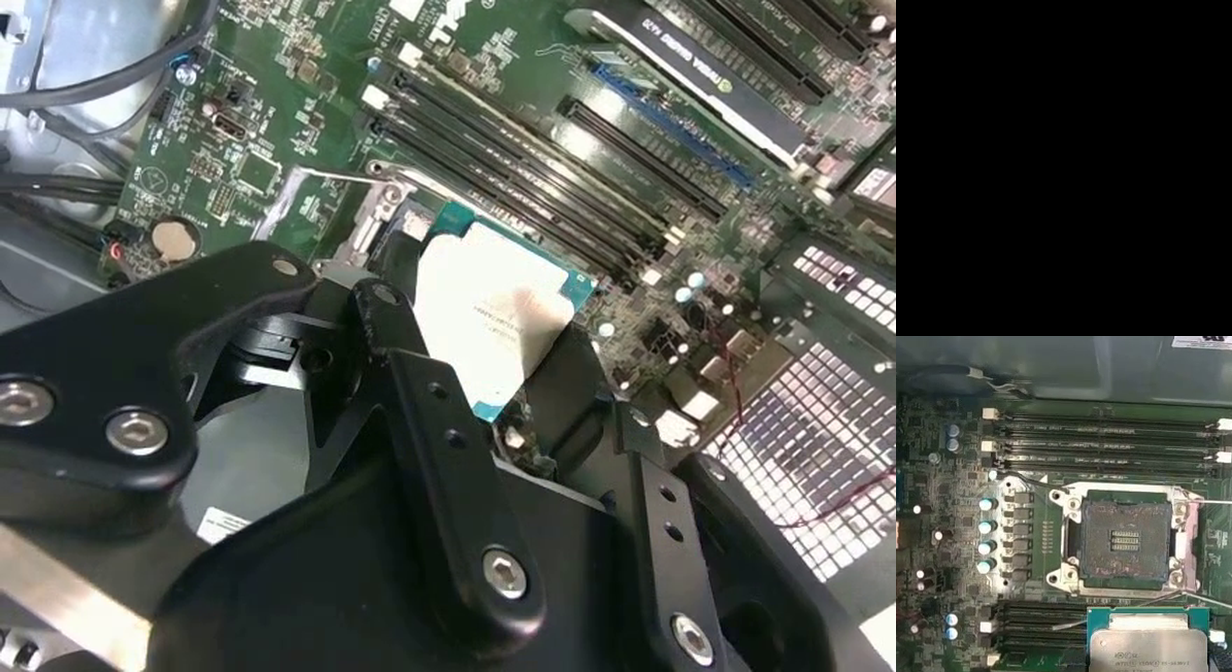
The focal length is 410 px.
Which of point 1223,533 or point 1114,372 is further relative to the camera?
point 1223,533

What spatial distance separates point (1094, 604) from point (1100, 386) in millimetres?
141

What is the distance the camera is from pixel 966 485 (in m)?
0.286

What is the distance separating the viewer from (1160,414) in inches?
10.45

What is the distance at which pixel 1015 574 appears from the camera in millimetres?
278

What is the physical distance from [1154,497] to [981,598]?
0.136 m

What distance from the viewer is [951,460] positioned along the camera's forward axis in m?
0.287

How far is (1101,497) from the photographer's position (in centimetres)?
27.3

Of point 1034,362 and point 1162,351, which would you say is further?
point 1034,362

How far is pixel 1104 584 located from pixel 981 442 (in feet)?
0.401

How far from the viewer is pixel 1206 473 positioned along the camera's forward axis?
0.856ft

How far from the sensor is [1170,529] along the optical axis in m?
0.266

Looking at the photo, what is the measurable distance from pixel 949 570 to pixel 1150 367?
0.188 meters

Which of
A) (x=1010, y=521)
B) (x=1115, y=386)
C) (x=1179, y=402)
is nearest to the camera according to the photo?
(x=1115, y=386)

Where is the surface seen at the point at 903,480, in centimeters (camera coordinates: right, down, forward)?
(-10.6, -1.5, 29.1)

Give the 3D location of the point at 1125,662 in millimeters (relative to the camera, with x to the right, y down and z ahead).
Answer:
(21, 56, 141)

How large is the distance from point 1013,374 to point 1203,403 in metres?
0.122

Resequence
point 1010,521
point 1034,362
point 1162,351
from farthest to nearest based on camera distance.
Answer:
point 1010,521
point 1034,362
point 1162,351

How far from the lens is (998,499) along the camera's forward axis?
0.283 meters

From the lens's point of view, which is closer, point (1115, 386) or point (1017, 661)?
point (1115, 386)

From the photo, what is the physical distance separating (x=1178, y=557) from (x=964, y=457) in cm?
15.7

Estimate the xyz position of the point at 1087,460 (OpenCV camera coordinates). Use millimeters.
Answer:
(16, -29, 274)

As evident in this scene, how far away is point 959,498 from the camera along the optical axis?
11.30 inches
